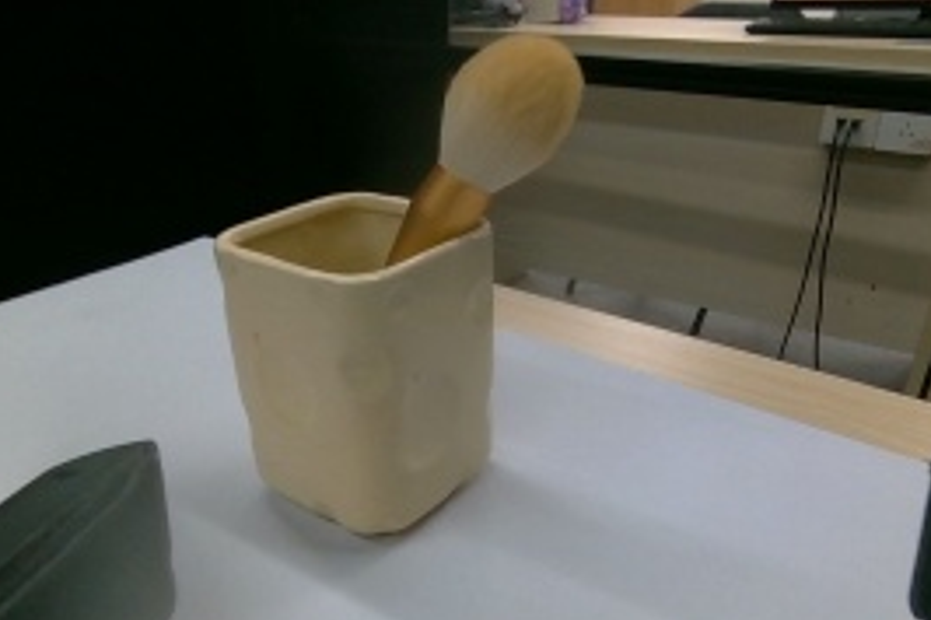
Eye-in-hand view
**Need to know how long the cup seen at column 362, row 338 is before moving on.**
136 millimeters

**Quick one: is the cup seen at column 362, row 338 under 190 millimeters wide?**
yes

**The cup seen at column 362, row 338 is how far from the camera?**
242 millimeters

